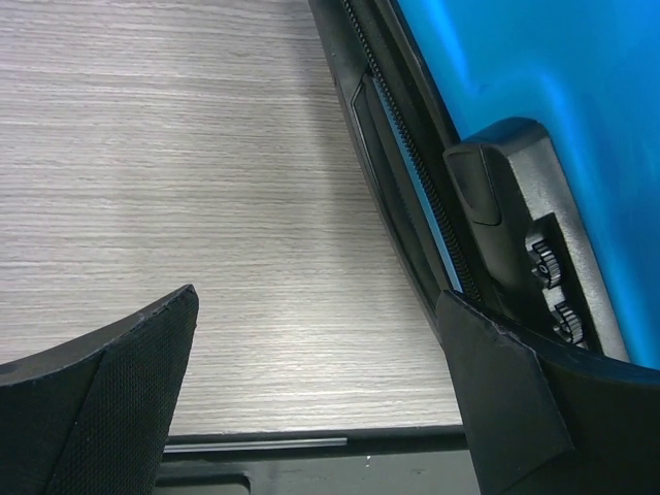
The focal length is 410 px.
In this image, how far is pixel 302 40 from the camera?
242mm

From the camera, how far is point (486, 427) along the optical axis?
0.111 meters

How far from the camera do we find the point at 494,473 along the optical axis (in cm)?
10.6

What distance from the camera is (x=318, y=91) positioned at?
0.813ft

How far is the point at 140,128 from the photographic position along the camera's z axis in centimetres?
23.9

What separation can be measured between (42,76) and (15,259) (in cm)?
10.9

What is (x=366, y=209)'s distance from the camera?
26.3cm

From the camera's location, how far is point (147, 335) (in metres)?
0.107

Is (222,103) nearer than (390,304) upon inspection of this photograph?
Yes

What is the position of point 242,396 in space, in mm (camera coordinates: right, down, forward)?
(-60, 100, 274)

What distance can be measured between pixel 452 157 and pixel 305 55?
15.9cm

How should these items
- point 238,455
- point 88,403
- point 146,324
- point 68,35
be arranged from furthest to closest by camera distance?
point 238,455
point 68,35
point 146,324
point 88,403

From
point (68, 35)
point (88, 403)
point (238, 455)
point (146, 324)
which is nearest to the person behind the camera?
point (88, 403)

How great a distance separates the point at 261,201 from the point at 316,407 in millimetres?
147

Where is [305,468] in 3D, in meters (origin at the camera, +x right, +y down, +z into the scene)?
(-0.018, 0.157, 0.288)

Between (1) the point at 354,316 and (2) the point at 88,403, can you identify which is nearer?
(2) the point at 88,403

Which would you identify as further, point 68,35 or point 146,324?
point 68,35

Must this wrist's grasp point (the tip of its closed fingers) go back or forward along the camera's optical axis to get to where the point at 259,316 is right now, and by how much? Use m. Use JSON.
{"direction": "forward", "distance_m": 0.117}

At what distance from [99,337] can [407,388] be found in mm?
234

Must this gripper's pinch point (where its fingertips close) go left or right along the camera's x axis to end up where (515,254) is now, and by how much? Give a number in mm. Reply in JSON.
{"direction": "right", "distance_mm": 56}

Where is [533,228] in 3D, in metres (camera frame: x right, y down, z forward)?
(0.054, -0.006, 0.107)

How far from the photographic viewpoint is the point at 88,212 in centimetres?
24.3

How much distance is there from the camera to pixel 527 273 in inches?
4.52

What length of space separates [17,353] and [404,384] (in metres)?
0.254

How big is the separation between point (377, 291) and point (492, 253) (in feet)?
0.500

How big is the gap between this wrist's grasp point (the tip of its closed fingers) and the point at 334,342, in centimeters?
13.4

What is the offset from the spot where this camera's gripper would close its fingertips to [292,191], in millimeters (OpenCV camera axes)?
(-21, -55, 107)
